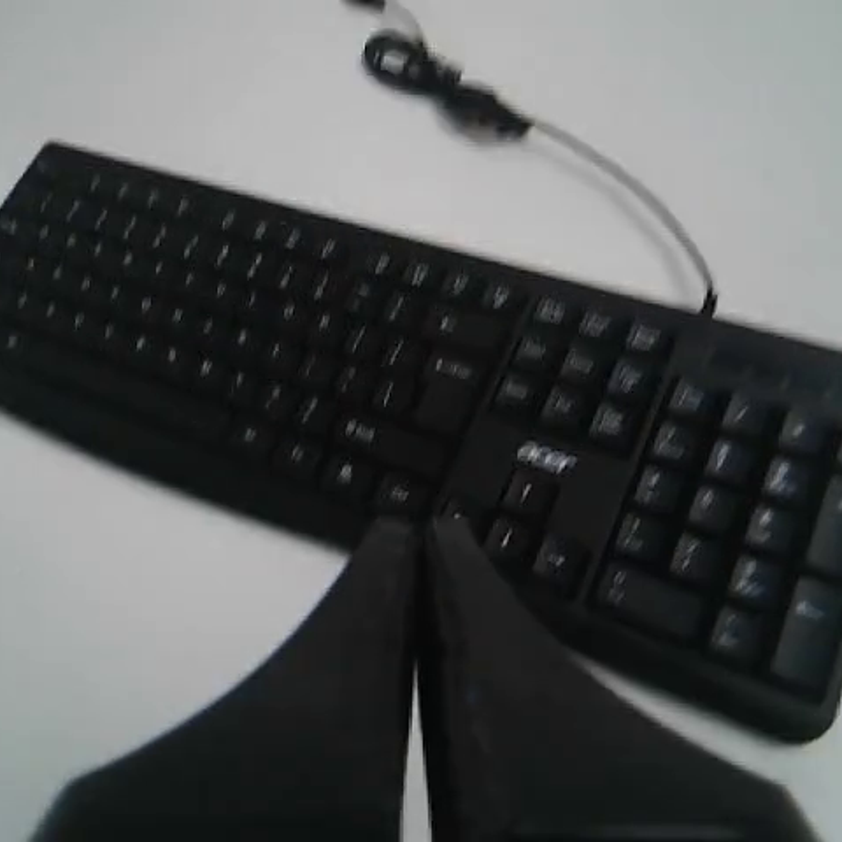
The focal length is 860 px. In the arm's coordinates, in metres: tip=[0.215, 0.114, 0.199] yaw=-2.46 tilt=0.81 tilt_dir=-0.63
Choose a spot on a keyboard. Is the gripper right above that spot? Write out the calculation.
Keyboard: pixel (676, 478)
Going straight down, the gripper lands at: (555, 720)
Error right in the image ≈ 0.050 m
Error up in the image ≈ 0.079 m
Image right, in the arm's axes = (cos(yaw), sin(yaw)) = (cos(-2.46), sin(-2.46)) = (-0.777, -0.630)
Image up, in the arm's axes = (-sin(yaw), cos(yaw)) = (0.630, -0.777)
Move = error right × image right + error up × image up = 0.050 × (-0.777, -0.630) + 0.079 × (0.630, -0.777) = (0.011, -0.093) m
New position = tip + move = (0.215, 0.114) + (0.011, -0.093) = (0.226, 0.021) m
Length of the move = √(0.011² + (-0.093)²) = 0.094 m
Lined up (within 0.02 m)? 0.094 ≥ 0.02, so no
